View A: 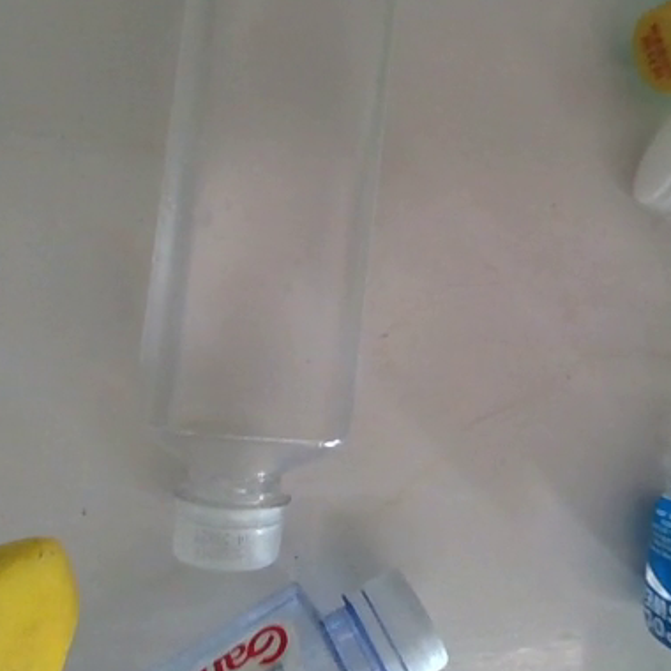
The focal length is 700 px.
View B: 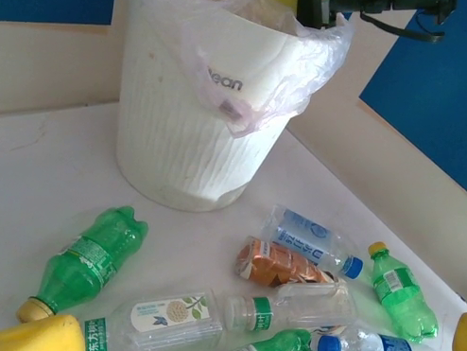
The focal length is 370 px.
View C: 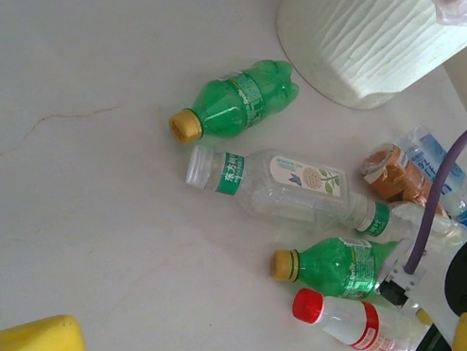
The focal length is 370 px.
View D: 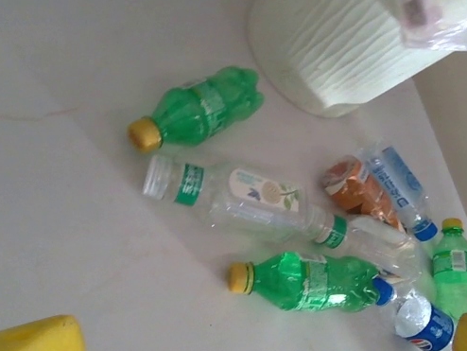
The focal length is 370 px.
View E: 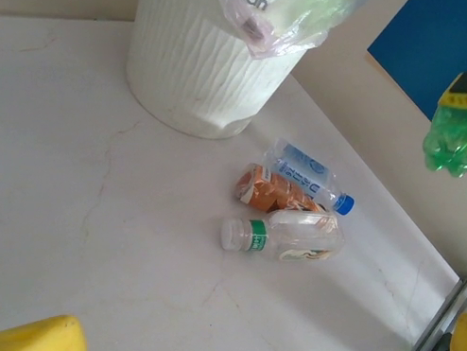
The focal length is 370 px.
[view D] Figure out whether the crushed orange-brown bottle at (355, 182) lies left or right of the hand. right
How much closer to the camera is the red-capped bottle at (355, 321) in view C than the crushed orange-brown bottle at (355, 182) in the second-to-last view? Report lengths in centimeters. 9.6cm
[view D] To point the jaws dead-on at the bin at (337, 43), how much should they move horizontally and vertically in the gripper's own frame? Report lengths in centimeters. 8.1cm to the right; 4.5cm up
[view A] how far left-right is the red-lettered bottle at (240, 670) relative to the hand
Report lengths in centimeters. 4.2cm to the left
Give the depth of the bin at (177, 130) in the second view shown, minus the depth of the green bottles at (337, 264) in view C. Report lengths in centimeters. 8.5cm
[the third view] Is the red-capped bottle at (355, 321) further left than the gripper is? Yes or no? no
